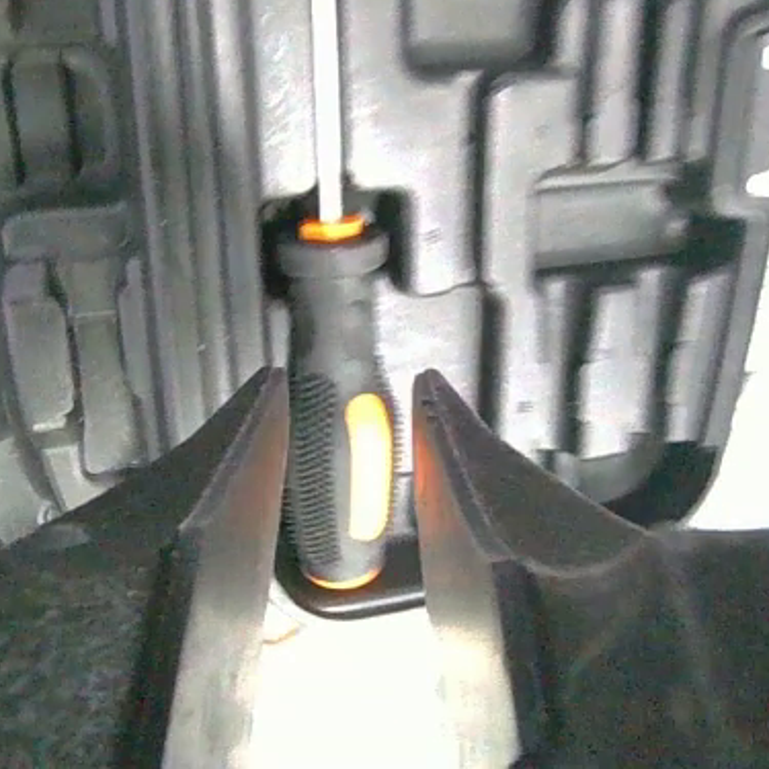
> Could you estimate how far the screwdriver seen at column 341, row 456 is from the fingertips of the gripper in mm?
48
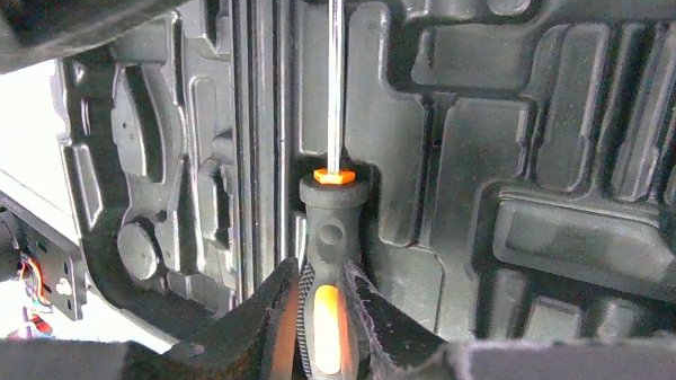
> Could you estimate how far the screwdriver is from the fingertips of the gripper in mm?
25
